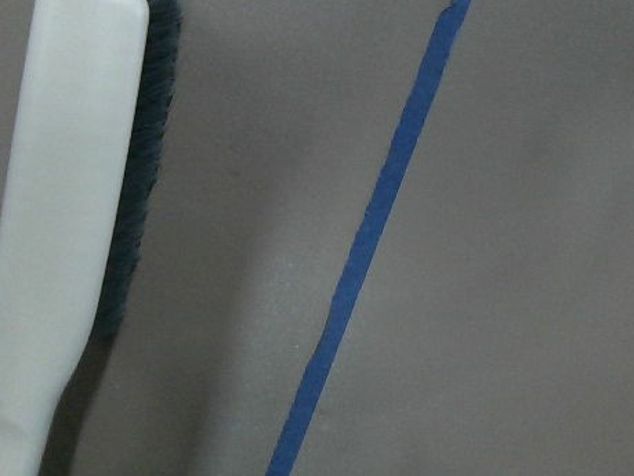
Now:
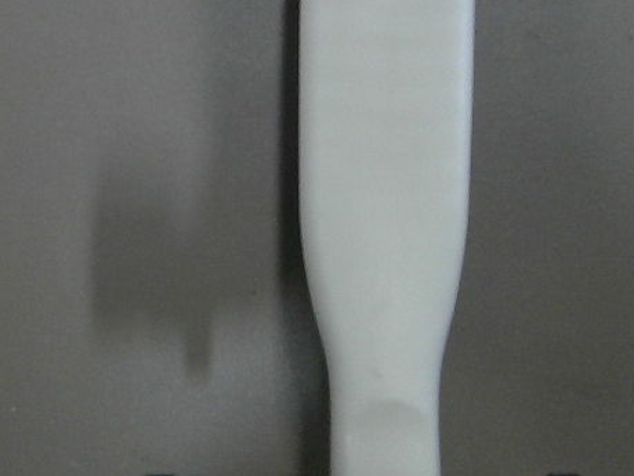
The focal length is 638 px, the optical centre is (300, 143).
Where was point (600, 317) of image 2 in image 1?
[245, 375]
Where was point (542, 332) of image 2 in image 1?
[202, 376]
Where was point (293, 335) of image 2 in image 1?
hidden
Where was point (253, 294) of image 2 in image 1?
hidden
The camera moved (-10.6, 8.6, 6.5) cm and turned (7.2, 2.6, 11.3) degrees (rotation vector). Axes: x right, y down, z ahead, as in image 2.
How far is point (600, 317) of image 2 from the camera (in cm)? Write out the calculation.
Same point in image 1: (245, 375)
Lens distortion: small
Corrected for the turn = (245, 375) rotated by (-7.2, -2.6, -11.3) degrees = (270, 481)
Parallax in x = 270 - 600 = -330 px
Pixels from centre = 270 - 300 = -30 px
Depth = (focal length · move right - pixels from centre · move ahead) / parallax = (638 · (-10.6) - (-30) · 6.5) / (-330) = (-6762.8 - (-195)) / (-330) = -6567.8 / (-330) = 19.9 cm
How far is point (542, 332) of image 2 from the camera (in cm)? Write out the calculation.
Same point in image 1: (202, 376)
Lens distortion: small
Corrected for the turn = (202, 376) rotated by (-7.2, -2.6, -11.3) degrees = (225, 492)
Parallax in x = 225 - 542 = -317 px
Pixels from centre = 225 - 300 = -75 px
Depth = (focal length · move right - pixels from centre · move ahead) / parallax = (638 · (-10.6) - (-75) · 6.5) / (-317) = (-6762.8 - (-487.5)) / (-317) = -6275.3 / (-317) = 19.8 cm
